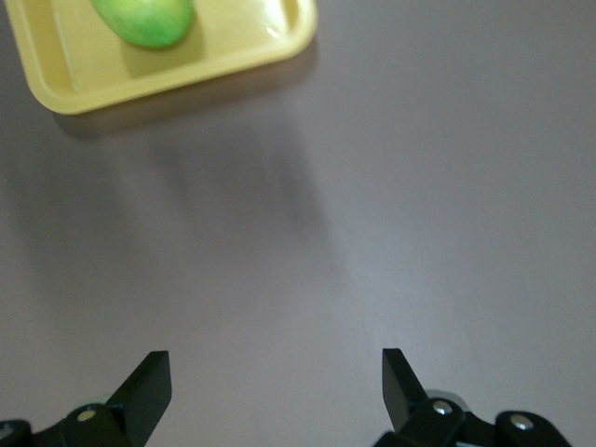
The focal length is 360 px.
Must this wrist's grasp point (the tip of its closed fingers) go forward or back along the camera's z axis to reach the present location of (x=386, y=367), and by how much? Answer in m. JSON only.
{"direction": "back", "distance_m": 0.025}

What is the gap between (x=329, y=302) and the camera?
1.135 ft

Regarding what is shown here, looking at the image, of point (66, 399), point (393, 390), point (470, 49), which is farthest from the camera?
point (66, 399)

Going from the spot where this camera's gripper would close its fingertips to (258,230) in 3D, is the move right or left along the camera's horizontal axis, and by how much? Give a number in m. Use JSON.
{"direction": "left", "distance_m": 0.029}

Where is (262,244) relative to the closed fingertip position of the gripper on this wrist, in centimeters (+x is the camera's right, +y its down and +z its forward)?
(-2.6, -4.1, 18.2)

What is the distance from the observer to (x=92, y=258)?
35.3cm

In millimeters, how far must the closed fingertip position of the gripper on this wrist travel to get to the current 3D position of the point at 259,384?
212

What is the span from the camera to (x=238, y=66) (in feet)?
1.020

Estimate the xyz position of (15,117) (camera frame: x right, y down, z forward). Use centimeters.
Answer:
(-28.0, -10.5, 35.1)

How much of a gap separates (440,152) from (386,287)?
13.7cm

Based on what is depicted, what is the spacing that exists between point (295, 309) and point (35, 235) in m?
0.268

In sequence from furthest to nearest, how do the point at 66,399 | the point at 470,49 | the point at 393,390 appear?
the point at 66,399 → the point at 470,49 → the point at 393,390

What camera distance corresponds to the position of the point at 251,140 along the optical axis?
343 mm

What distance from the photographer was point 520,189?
335mm

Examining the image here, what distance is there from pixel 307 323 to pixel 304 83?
229 millimetres

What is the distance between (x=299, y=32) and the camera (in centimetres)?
30.9

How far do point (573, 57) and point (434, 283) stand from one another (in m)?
0.244

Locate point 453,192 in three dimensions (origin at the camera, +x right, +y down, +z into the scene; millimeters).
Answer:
(145, -31, 338)

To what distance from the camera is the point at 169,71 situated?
0.339 meters

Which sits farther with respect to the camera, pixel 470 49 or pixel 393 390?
pixel 470 49

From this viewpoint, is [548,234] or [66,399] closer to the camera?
[548,234]

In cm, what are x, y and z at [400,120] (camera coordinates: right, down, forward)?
(9.4, -9.8, 33.7)

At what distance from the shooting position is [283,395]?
1.150 ft

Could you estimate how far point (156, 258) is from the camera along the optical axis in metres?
0.350

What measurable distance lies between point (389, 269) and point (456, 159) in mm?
121

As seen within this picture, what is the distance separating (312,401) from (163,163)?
0.273m
